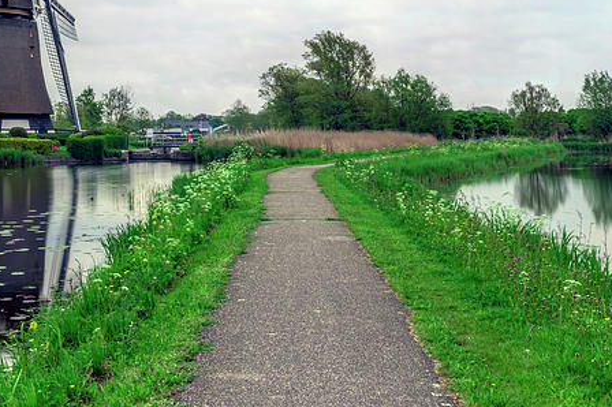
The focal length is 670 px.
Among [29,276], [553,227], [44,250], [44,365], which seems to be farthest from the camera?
[553,227]

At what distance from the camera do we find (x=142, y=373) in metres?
5.09

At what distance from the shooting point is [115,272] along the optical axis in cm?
756

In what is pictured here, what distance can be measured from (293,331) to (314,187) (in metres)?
13.2

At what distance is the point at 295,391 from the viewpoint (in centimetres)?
473

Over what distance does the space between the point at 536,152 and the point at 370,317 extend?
45159mm

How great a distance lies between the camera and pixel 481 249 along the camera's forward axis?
29.9 feet

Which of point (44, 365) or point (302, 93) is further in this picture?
point (302, 93)

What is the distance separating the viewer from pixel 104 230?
555 inches

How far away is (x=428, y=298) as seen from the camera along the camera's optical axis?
24.1 ft

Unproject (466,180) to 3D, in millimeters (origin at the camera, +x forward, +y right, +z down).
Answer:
(27139, 6459, -920)

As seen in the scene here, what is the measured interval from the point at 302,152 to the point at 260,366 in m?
28.9

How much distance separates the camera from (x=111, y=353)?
560 cm

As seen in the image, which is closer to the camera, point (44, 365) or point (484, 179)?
point (44, 365)

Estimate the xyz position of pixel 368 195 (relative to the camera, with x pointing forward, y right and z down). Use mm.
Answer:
(16411, 1514, -190)

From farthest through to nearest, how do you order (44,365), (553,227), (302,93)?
(302,93)
(553,227)
(44,365)

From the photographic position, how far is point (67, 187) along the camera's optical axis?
23776mm

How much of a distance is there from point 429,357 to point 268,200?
1098 centimetres

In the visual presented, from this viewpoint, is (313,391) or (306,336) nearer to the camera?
(313,391)

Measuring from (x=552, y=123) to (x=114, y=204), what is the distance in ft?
188

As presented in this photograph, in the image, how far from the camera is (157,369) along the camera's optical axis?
16.9 ft

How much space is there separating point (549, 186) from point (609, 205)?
615cm

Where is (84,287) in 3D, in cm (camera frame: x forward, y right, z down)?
(729, -242, 91)
